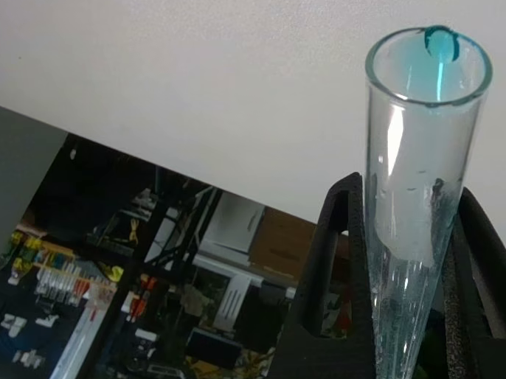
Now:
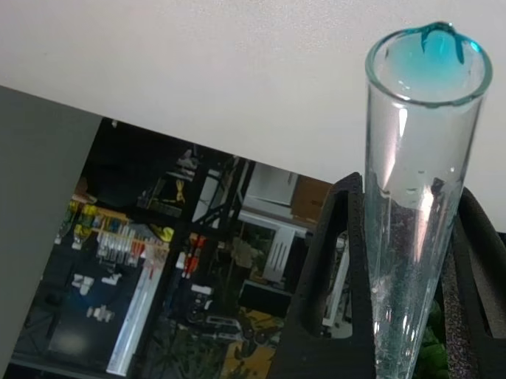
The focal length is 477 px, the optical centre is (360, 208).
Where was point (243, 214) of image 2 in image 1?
[198, 259]
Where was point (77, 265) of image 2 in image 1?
[9, 304]
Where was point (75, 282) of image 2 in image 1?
[5, 322]
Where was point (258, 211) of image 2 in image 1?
[214, 256]
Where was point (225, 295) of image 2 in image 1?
[170, 343]
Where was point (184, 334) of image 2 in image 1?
out of view
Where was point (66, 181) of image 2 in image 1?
[14, 205]
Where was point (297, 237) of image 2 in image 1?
[252, 285]
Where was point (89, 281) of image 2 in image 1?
[21, 322]
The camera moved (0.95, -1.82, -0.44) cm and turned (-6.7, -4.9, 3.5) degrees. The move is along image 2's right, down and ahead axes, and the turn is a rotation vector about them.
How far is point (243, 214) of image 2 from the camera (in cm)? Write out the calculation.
Same point in image 1: (198, 259)
Lens distortion: small
Without the rotation = (198, 259) rotated by (6.7, 4.9, -3.5) degrees = (245, 211)
Disparity in y = 211 - 214 = -3 px, too small to triangulate
Estimated depth ≈ 290.3 cm
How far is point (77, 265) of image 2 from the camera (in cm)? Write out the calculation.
Same point in image 1: (9, 304)
Lens distortion: small
Without the rotation = (9, 304) rotated by (6.7, 4.9, -3.5) degrees = (78, 262)
Disparity in y = 262 - 265 = -3 px, too small to triangulate
Estimated depth ≈ 323.2 cm
